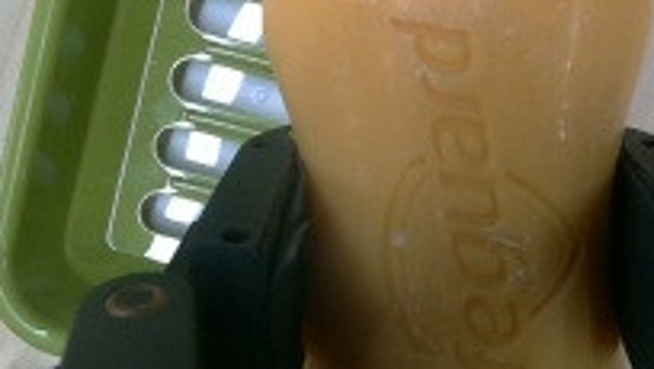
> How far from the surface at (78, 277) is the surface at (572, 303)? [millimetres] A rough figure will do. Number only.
131
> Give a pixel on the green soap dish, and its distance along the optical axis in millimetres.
(49, 136), 159 mm
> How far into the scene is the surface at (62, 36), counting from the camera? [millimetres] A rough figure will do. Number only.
152
